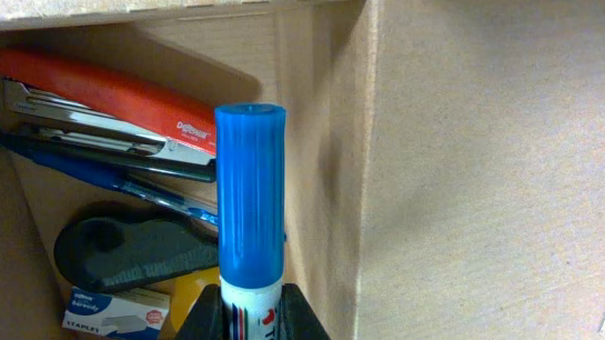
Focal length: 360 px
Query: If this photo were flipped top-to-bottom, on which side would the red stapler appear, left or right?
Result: left
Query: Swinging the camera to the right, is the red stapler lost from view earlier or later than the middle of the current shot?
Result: earlier
